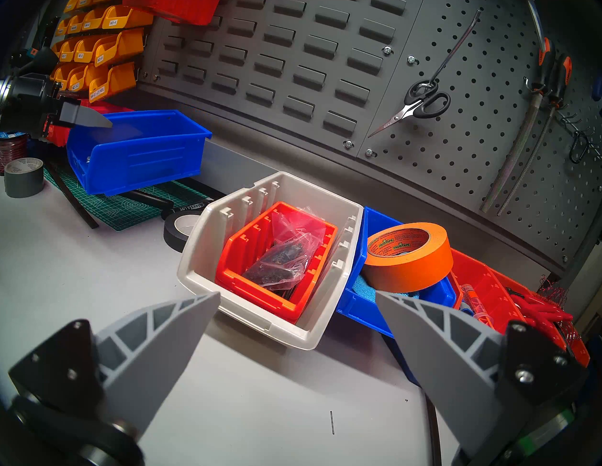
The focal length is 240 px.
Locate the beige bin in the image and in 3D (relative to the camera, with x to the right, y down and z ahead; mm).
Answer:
(208,262), at (-98, 31, 241)

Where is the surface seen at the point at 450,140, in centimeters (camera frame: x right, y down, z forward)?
(22.9, -14.2, 32.9)

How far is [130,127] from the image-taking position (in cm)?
32.7

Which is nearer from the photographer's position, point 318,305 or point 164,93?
point 318,305

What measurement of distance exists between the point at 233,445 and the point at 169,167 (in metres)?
0.357

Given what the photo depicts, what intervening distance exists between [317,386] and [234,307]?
5.55 inches

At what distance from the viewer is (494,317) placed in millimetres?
272

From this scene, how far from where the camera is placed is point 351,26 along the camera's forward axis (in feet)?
1.006

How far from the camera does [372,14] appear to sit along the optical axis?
0.292m

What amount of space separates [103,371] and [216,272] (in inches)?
8.30

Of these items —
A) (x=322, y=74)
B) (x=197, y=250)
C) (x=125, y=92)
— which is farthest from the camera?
(x=125, y=92)

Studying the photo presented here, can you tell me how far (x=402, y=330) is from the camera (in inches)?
3.40

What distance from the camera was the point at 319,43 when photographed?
328mm

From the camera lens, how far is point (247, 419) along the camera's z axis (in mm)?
197

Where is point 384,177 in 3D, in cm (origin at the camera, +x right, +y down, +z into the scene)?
(13.9, -9.2, 37.8)

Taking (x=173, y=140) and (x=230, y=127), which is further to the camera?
(x=230, y=127)

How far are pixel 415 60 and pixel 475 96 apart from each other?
105 millimetres

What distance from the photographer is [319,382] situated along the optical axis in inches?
10.17
